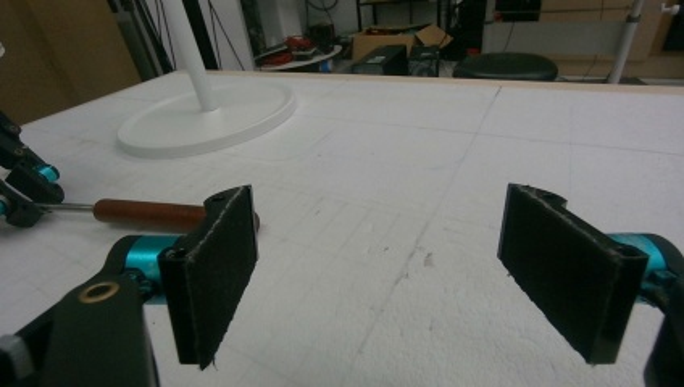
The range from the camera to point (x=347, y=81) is 0.483m.
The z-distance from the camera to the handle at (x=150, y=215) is 0.235m.
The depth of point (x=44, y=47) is 1.452m.
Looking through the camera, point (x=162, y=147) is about 0.341m away.
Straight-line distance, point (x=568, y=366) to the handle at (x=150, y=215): 0.245m.
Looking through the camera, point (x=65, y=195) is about 0.306m away.
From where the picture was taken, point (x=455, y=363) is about 0.143m away.
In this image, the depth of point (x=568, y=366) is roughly 0.137m.
